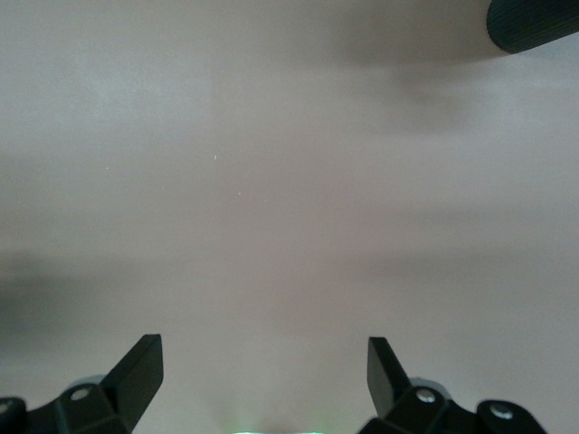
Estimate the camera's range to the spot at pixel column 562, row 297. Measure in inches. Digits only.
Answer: 23.6
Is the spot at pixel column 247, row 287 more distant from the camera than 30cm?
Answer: yep
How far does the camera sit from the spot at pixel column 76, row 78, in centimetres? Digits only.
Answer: 52.5
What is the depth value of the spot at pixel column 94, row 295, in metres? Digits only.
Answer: 0.604
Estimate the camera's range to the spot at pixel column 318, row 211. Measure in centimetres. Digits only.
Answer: 56.9
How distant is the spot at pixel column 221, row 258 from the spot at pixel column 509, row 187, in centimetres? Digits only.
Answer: 48.4
